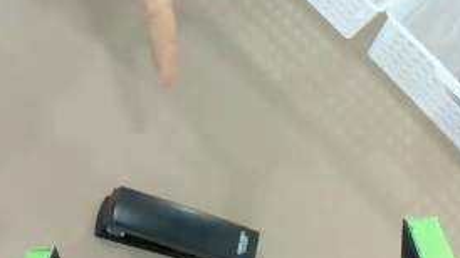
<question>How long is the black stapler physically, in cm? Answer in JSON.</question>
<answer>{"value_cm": 11.7}</answer>
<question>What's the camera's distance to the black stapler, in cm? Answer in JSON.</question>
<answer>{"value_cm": 41.3}</answer>
